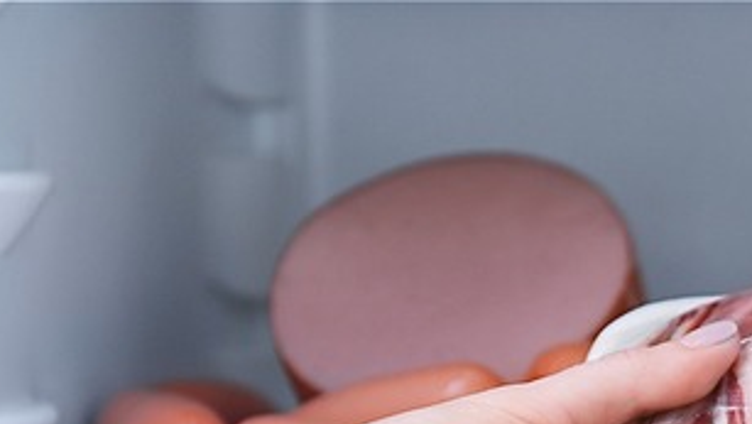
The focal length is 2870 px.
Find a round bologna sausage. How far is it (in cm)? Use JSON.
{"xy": [451, 270], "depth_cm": 99.5}
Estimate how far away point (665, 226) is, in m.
1.13
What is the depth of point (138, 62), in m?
1.02
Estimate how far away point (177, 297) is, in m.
1.06
